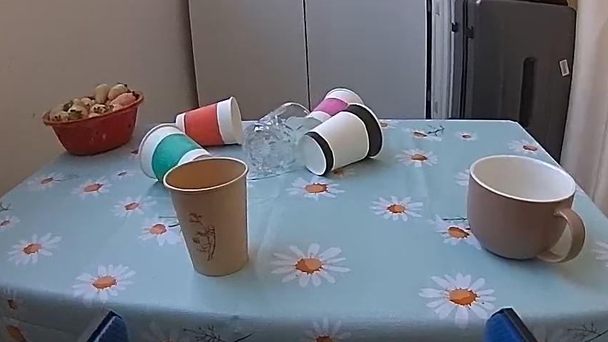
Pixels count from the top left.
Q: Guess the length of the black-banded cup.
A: approx. 11.0 centimeters
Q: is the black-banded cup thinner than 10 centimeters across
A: yes
